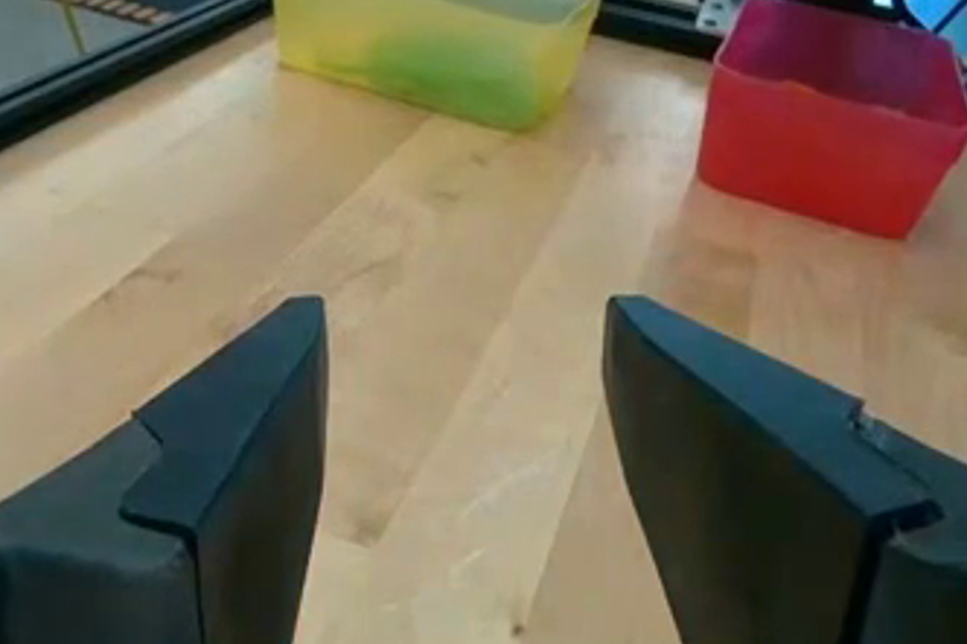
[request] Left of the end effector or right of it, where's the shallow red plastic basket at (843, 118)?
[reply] Right
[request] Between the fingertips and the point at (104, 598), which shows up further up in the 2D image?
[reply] The fingertips
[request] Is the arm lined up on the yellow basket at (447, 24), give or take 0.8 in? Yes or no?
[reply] No
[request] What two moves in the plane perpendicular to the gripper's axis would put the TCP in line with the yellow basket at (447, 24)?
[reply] Right by 2.6 cm / down by 3.9 cm
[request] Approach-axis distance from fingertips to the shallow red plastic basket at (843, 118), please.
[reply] 35.6 cm
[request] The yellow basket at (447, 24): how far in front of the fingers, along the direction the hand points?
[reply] 43.8 cm
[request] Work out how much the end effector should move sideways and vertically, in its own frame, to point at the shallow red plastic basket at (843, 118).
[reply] Right by 21.8 cm / down by 7.0 cm
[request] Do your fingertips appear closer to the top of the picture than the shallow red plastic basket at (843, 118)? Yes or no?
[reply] No
